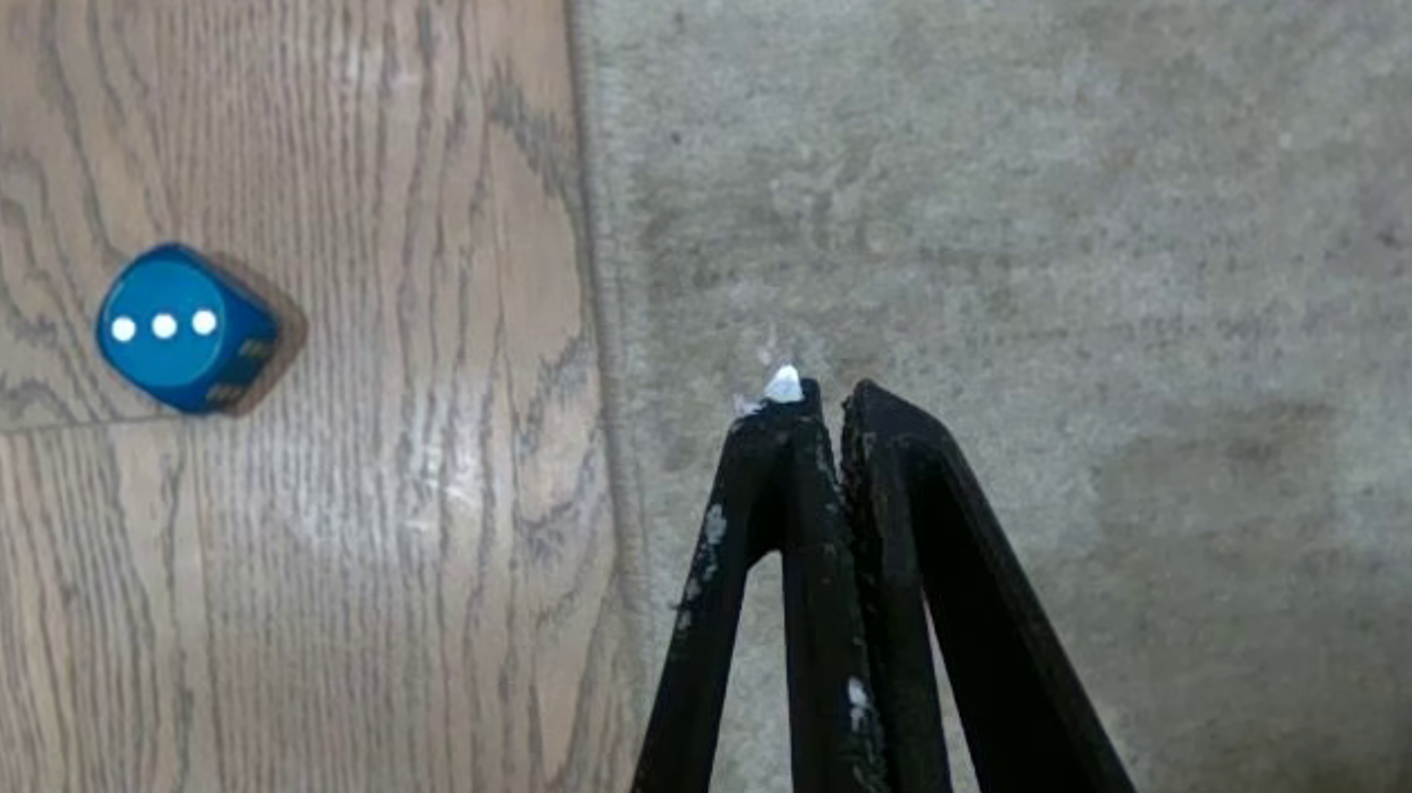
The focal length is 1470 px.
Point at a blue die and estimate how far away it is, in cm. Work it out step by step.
Location: (184, 330)
Edges: (115, 281), (250, 382)
Span in the image = sqrt((250 - 115)^2 + (382 - 281)^2) = 169 px
Real span: about 5.8 cm
Distance = focal length * real span / span in the image = 1470 * 5.8 / 169 = 50.4 cm
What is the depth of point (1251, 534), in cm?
55.9
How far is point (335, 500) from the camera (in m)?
0.57
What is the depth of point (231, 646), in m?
0.57
